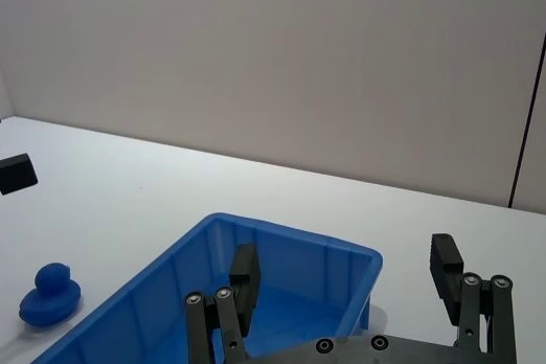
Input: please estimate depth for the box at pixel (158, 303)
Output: The distance from the camera to the box at pixel (158, 303) is 34.2 cm.
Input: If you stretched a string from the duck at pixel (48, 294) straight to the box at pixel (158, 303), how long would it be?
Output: distance from the duck at pixel (48, 294) to the box at pixel (158, 303) is roughly 11.4 cm
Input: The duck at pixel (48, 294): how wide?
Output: In reality, the duck at pixel (48, 294) is 4.1 cm wide.
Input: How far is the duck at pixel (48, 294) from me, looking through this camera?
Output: The camera sees the duck at pixel (48, 294) at a depth of 36.8 cm.
